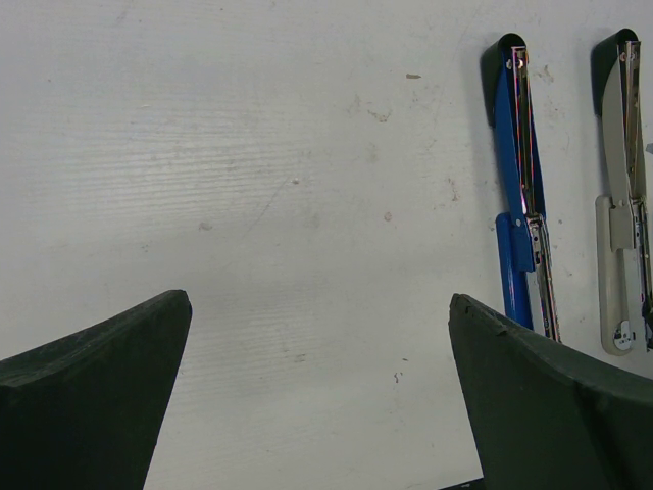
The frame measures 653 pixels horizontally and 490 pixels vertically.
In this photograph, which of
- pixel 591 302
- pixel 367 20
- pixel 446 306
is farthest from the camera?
pixel 591 302

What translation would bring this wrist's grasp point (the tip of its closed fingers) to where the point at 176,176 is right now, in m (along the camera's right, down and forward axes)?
(-0.099, -0.065, 0.152)

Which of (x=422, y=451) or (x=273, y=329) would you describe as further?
(x=422, y=451)

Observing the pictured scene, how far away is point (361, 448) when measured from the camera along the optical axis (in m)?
0.355

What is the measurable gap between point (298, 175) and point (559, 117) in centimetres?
23.9

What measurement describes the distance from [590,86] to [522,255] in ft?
0.559

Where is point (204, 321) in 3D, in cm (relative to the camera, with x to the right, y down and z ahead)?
(-8.6, 5.4, 31.4)

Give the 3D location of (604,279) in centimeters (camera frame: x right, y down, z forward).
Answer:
(26.0, 3.2, 40.5)

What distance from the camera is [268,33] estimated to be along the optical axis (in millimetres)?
310

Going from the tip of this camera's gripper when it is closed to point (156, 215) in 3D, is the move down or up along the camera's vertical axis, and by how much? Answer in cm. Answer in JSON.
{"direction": "up", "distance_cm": 3.8}

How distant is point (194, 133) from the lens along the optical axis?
0.992 feet

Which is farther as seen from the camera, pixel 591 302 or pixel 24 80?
pixel 591 302

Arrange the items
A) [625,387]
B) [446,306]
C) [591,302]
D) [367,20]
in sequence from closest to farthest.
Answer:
1. [625,387]
2. [367,20]
3. [446,306]
4. [591,302]

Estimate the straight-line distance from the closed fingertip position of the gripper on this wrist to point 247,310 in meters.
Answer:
0.183

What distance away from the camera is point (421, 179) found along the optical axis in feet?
1.150

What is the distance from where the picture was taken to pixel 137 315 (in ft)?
0.378

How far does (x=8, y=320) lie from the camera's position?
28.1 centimetres

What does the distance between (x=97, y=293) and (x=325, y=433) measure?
0.651 ft

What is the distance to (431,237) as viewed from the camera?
1.170 ft

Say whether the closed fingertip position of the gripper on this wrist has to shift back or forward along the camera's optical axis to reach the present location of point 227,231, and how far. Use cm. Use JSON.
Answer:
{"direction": "forward", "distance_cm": 16.4}

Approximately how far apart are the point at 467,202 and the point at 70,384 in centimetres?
33.1

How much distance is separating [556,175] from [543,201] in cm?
5.2

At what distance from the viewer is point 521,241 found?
1.164ft

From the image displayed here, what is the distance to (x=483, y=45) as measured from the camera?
35.6cm

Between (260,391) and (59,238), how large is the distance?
0.173m

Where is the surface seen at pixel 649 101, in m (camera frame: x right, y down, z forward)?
(0.303, -0.134, 0.406)
